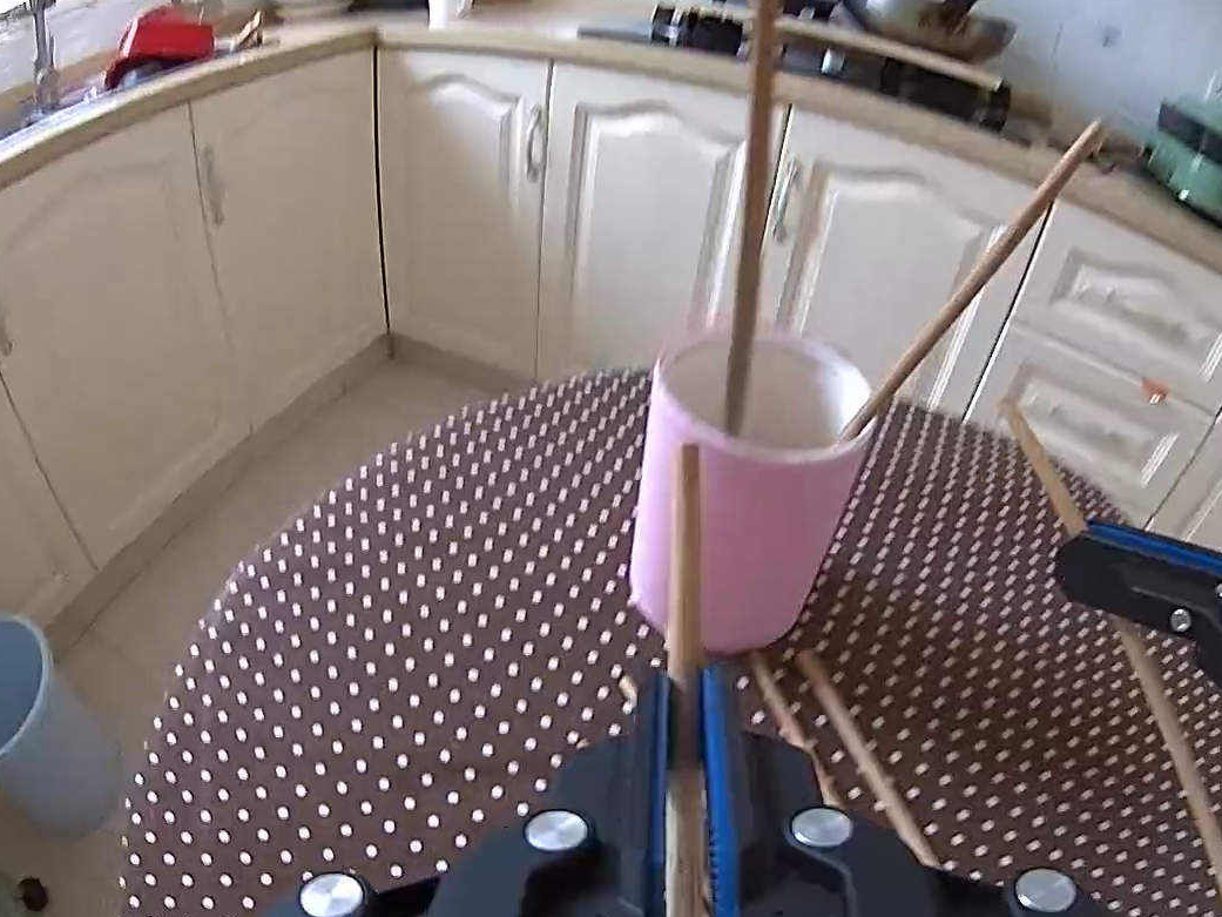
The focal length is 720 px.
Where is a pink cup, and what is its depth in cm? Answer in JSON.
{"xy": [777, 485], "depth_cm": 24.3}
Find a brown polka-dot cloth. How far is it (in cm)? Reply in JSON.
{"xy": [386, 686], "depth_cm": 25.9}
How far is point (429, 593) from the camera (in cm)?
29.5
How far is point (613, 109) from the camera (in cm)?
105.9
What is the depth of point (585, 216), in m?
1.212
